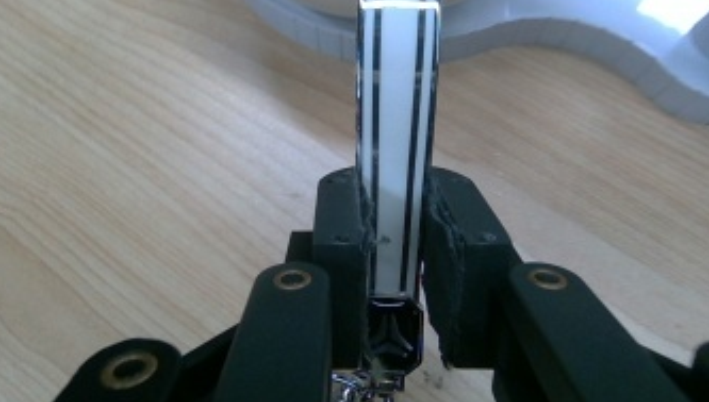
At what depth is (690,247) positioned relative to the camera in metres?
0.159

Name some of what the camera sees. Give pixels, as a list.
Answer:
- small metal chain (367,398)

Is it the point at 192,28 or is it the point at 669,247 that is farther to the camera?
the point at 192,28

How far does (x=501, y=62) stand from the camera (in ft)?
0.608

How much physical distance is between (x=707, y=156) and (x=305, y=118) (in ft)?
0.496

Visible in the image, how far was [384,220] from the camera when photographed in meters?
0.092

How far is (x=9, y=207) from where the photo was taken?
17.1cm

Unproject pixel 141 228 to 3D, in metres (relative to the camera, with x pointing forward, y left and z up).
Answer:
(0.167, 0.077, -0.010)

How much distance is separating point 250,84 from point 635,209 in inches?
5.99

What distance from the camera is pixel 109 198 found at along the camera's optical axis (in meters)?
0.171

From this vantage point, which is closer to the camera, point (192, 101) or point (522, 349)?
point (522, 349)

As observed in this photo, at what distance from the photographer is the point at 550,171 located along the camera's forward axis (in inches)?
6.66

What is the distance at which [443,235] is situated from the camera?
0.269ft

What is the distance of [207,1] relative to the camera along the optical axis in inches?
7.86

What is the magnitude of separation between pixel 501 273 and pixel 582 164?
113 mm

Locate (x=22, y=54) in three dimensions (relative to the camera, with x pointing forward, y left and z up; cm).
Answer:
(19.3, 14.1, 6.3)

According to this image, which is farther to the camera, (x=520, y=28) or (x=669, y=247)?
(x=520, y=28)

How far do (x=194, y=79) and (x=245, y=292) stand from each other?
0.090m
